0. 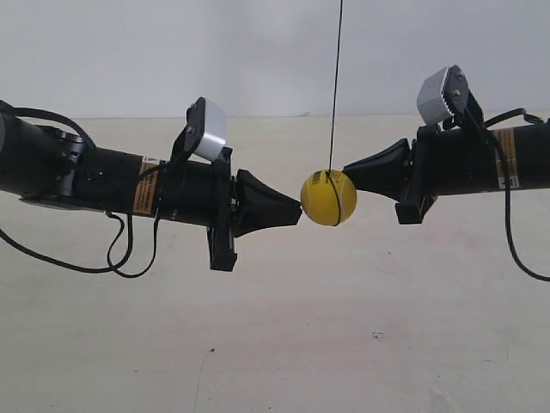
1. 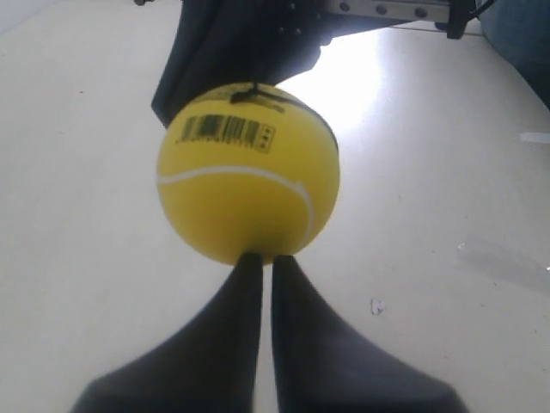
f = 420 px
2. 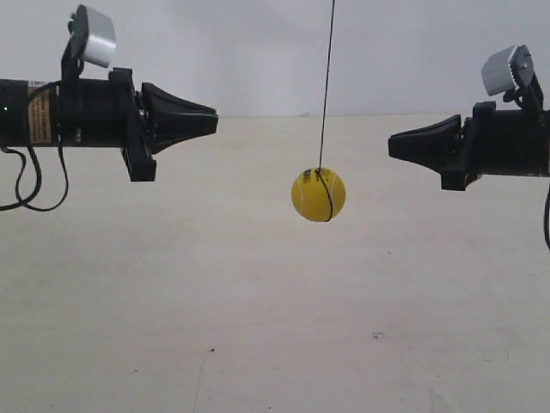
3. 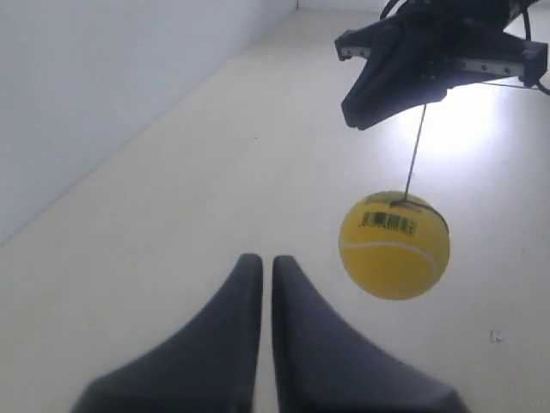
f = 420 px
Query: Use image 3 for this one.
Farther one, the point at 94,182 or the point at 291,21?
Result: The point at 291,21 is deeper.
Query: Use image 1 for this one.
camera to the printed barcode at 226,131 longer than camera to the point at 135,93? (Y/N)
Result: N.
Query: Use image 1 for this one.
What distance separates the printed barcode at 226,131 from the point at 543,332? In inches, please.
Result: Best guess: 10.0 inches.
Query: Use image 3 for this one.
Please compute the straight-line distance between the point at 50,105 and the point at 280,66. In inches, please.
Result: My estimate is 18.3 inches.
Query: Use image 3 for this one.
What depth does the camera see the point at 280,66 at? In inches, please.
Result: The camera is 32.7 inches from the point at 280,66.
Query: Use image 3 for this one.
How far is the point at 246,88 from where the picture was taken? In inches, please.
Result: Approximately 29.6 inches.
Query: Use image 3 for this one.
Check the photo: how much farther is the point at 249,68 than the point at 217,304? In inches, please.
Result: by 29.2 inches
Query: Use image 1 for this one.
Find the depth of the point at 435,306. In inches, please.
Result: The camera is 10.9 inches from the point at 435,306.
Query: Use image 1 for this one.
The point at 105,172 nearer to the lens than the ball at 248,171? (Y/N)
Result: N.
